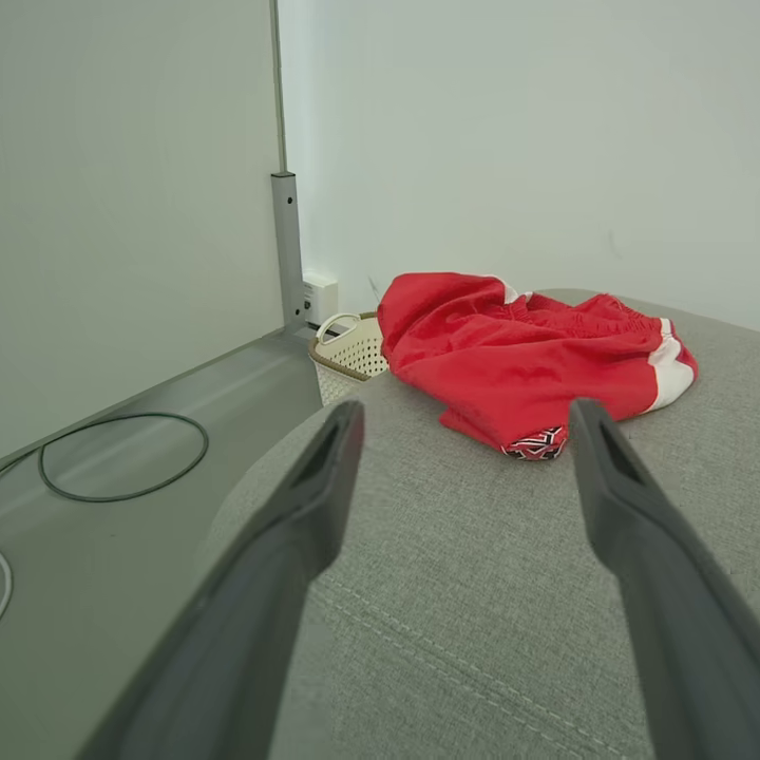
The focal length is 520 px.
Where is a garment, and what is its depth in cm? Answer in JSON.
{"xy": [523, 354], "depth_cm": 32.4}
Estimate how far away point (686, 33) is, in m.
0.586
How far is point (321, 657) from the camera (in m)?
0.217
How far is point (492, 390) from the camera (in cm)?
30.5
